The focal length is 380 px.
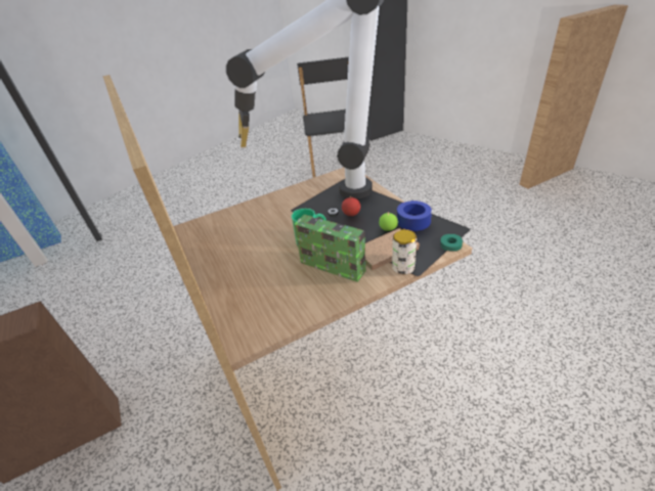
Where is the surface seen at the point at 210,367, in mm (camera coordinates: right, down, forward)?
(-561, 586, 1841)

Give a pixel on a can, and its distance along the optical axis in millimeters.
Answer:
(403,252), 1083 millimeters

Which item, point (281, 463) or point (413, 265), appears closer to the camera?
point (413, 265)

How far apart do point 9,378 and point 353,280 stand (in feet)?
3.94

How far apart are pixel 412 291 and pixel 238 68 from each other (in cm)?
140.8

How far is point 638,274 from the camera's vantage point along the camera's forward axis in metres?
2.06

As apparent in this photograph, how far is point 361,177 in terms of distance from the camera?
146.9cm

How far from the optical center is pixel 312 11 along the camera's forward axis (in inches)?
45.65

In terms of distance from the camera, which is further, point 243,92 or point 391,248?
point 243,92

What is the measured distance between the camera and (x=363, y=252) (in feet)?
3.64

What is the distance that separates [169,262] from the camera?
98.89 inches

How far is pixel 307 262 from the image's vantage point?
3.946 ft

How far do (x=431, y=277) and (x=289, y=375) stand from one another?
0.96 meters

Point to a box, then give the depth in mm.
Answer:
[332, 247], 1100 mm

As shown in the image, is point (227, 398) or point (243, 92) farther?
point (227, 398)

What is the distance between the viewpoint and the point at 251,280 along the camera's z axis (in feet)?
3.88

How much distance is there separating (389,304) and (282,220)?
2.940 ft

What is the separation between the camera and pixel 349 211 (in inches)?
53.97

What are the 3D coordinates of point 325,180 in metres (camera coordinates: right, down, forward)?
(-0.007, -0.277, 1.635)
